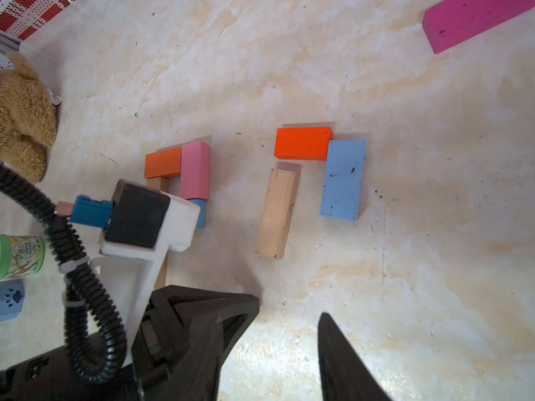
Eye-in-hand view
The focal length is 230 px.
approx. length of the light blue block located at (346, 156) ... 6.0 cm
the orange block located at (302, 143) span ... 4.8 cm
the light blue block located at (346, 156) - width ... 2.8 cm
the light blue block located at (346, 156) distance from lens ... 18.8 cm
range the pink block located at (193, 189) to the light blue block located at (346, 156) ... 15.9 cm
